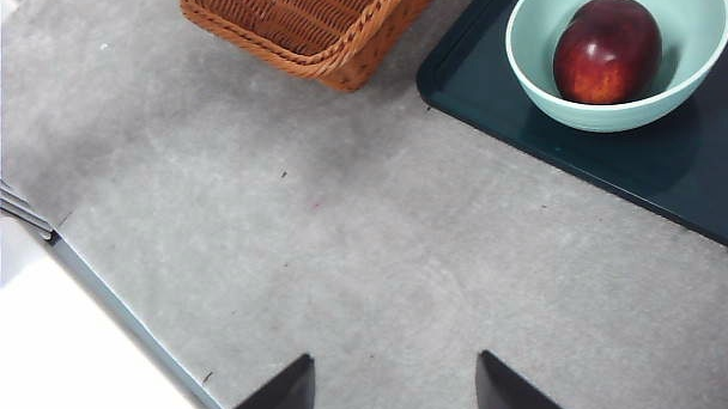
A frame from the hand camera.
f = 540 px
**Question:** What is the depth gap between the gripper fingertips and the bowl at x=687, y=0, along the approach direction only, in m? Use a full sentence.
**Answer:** Depth-wise, along the approach, the bowl at x=687, y=0 lies in front of the fingers by 0.238 metres.

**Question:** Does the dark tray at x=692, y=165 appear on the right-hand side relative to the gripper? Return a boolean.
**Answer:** True

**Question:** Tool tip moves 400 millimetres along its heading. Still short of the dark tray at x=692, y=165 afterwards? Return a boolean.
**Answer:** False

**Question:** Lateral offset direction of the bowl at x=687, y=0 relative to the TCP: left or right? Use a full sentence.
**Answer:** In this image, the bowl at x=687, y=0 sits on the gripper's right.

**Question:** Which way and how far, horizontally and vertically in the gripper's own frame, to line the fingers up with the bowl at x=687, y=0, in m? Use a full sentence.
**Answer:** To line the gripper up with the bowl at x=687, y=0 in its own frame, it should move 0.170 metres right and 0.089 metres up.

